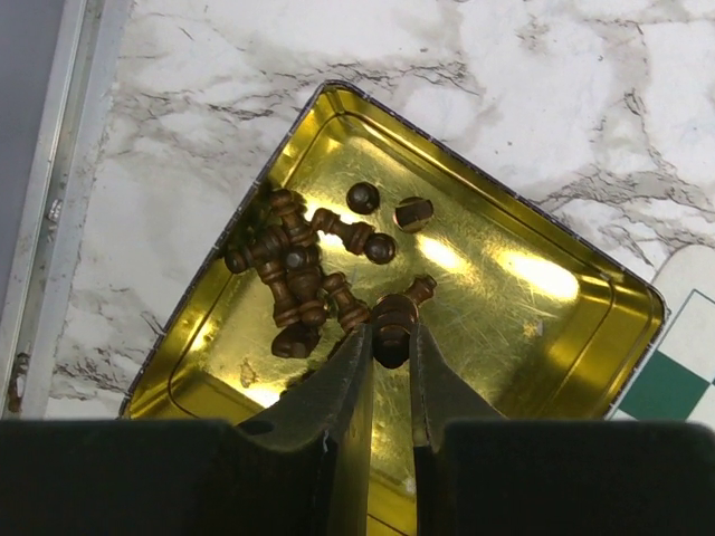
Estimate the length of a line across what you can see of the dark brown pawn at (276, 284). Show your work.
Real size ≈ 3.0 cm
Edge pixels: (269, 262), (291, 324)
Size in pixels = √((291 - 269)² + (324 - 262)²) = 66 px
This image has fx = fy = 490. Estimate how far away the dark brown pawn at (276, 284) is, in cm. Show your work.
Distance = focal length × real size / size in pixels = 490 × 3.0 / 66 = 22.3 cm
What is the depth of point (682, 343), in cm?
25.3
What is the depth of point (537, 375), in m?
0.248
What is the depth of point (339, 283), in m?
0.229
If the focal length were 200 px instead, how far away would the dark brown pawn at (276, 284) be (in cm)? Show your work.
Distance = focal length × real size / size in pixels = 200 × 3.0 / 66 = 9.1 cm
